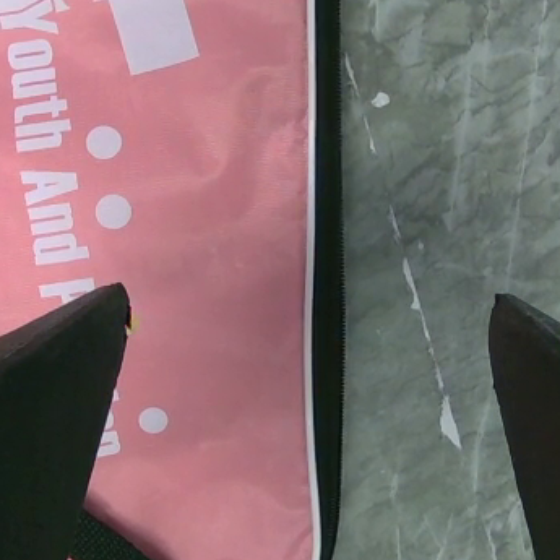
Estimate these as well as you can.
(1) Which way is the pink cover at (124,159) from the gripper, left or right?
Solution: left
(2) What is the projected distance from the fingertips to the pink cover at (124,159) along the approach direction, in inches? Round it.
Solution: 3
